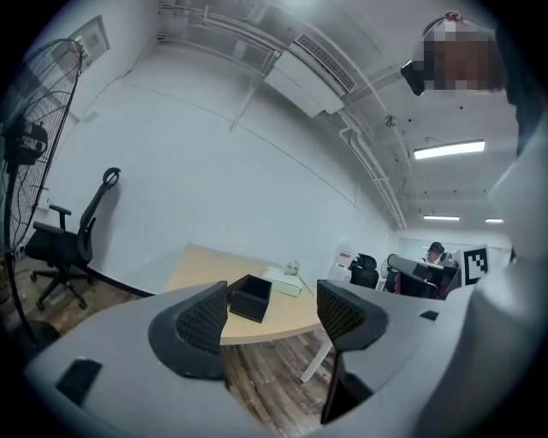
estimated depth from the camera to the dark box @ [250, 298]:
0.38 meters
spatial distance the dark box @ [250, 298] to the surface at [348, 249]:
2.14 meters
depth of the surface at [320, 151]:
1.87 meters
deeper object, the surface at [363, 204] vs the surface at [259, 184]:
the surface at [363, 204]
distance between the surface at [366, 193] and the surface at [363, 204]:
0.35 meters
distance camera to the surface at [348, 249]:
2.03 meters
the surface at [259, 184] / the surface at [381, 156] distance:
3.14 meters
